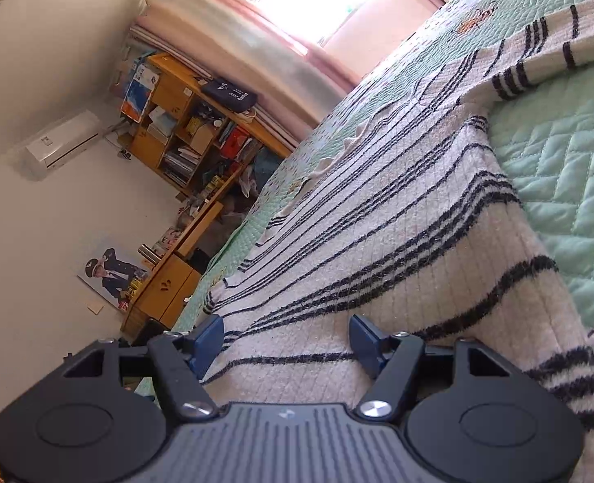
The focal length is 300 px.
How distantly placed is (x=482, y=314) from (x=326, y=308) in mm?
107

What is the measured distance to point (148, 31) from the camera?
6.740 feet

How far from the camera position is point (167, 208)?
99.94 inches

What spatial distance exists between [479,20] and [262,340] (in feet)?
2.053

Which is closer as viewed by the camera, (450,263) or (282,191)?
(450,263)

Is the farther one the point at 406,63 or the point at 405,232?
the point at 406,63

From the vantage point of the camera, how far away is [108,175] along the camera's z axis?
7.473ft

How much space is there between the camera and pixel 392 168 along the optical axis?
249 mm

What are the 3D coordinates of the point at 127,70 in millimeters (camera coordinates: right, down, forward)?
(-1677, -1728, 2347)

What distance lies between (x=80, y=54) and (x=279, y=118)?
1889 mm

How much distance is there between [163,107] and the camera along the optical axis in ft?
7.269

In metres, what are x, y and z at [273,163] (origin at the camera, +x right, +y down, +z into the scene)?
(-0.180, -0.621, 2.359)

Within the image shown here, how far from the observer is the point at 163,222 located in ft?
7.981

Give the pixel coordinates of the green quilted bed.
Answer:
(564, 154)

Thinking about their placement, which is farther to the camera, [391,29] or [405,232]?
[391,29]

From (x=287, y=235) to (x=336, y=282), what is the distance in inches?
8.53

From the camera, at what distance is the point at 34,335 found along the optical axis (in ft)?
4.289

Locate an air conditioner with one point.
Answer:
(63,142)

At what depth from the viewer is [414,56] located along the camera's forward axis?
67.3 centimetres
